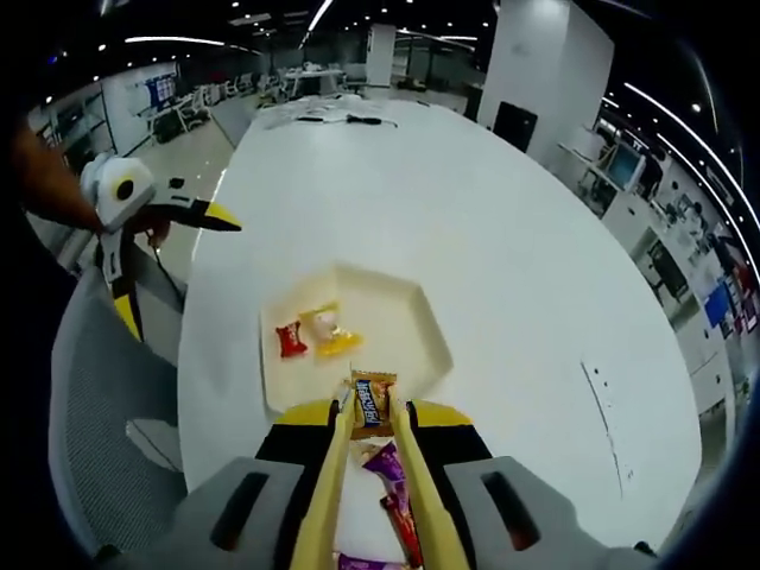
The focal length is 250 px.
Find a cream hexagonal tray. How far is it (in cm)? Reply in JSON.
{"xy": [404, 315], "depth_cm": 31.7}
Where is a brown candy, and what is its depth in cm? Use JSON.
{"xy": [372, 404], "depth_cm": 12.2}
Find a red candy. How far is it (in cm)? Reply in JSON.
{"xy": [289, 341], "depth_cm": 27.1}
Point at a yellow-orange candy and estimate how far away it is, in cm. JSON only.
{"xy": [333, 333], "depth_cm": 27.2}
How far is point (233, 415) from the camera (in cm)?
22.6
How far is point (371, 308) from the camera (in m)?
0.32
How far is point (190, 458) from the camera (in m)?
0.18
